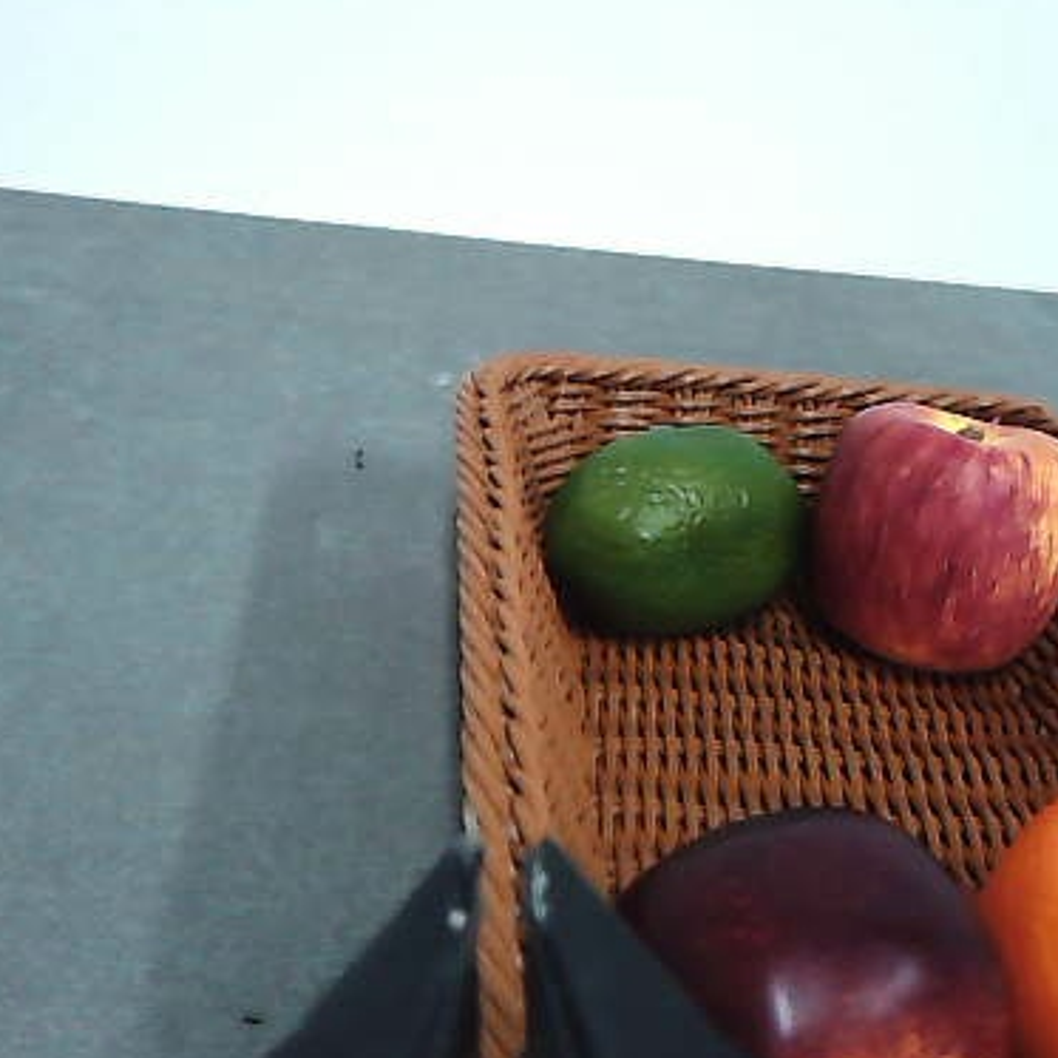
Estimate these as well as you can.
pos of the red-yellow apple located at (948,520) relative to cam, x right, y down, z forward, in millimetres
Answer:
(111, -14, 330)
